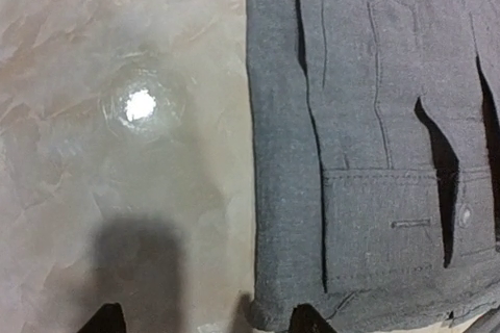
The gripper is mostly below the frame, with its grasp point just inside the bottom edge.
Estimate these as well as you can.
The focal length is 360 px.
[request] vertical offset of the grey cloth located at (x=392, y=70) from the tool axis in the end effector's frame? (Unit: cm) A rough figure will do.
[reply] up 5
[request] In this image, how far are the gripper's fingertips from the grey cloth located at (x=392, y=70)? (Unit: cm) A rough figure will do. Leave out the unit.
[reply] 15
